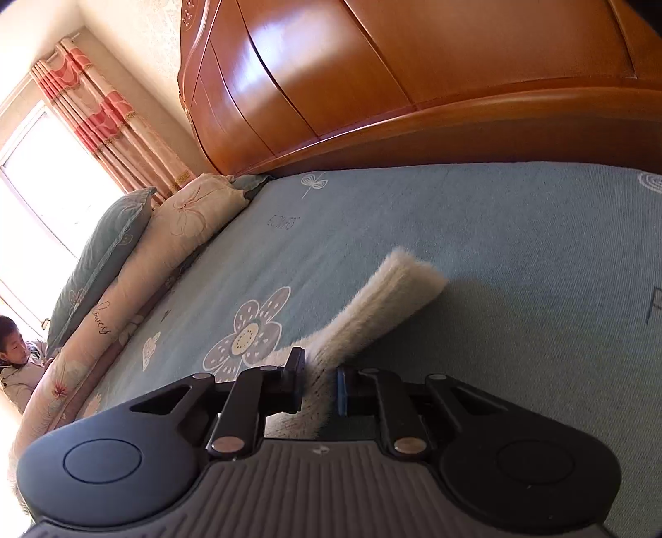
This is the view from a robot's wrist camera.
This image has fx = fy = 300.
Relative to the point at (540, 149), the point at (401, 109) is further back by 11 cm.
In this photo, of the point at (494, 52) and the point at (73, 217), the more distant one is the point at (73, 217).
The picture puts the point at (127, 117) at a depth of 170 cm.
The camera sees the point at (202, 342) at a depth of 42 cm.
